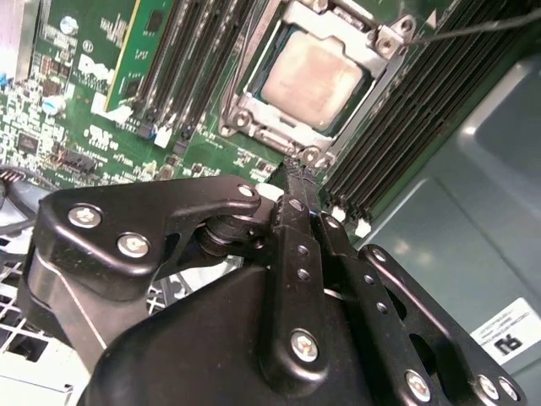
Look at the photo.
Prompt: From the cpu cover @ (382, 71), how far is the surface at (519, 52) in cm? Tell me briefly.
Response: I'd say 7.4 cm.

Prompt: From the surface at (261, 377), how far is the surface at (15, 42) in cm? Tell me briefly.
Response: I'd say 19.4 cm.

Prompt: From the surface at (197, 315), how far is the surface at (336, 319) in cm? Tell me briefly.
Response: I'd say 3.6 cm.

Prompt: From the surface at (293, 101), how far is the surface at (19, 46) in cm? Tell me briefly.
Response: I'd say 13.9 cm.

